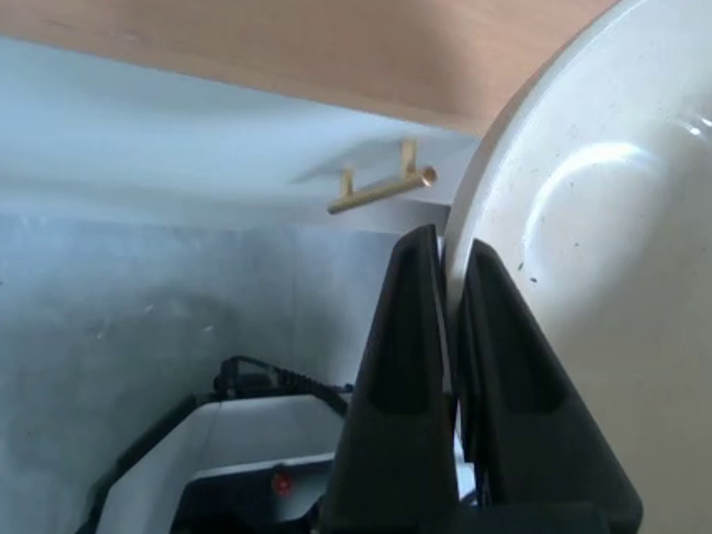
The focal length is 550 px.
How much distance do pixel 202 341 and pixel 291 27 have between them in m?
0.81

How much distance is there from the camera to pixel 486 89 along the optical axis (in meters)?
0.22

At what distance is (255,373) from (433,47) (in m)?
0.68

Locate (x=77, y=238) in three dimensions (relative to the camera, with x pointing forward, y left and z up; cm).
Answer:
(84.1, 41.2, 4.1)

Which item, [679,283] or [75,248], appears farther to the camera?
[75,248]

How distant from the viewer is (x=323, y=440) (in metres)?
0.78

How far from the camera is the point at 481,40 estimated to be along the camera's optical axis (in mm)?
220

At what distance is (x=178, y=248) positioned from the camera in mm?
899

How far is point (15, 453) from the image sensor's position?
2.764 ft

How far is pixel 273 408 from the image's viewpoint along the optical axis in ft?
2.54

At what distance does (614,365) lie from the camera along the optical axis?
0.519ft

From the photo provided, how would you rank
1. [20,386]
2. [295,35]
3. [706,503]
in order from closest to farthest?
[706,503] → [295,35] → [20,386]

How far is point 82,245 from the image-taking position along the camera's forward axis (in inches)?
33.24

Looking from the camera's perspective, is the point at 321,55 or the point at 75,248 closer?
the point at 321,55

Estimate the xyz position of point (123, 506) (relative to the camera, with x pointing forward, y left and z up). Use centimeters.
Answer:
(68.5, 28.5, -29.6)

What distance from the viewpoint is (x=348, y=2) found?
19.2 centimetres

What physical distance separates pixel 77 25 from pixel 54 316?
79.1 cm

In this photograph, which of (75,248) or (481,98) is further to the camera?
(75,248)

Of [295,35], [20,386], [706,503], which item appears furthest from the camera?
[20,386]

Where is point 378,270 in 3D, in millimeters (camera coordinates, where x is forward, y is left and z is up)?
(1054, -45, -7)

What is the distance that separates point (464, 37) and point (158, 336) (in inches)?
31.59

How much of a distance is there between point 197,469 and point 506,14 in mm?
665

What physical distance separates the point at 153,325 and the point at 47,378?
0.17 metres
